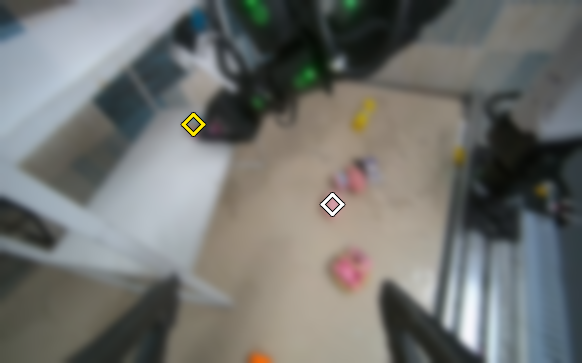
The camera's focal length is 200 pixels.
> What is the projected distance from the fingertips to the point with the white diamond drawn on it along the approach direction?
About 10.3 in, forward only.
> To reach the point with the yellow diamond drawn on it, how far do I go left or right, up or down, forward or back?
The fingertips need to go 5.1 in left, 0.4 in up and 10.2 in forward.
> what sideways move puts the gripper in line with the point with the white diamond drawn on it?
Looks like 4.1 in right.
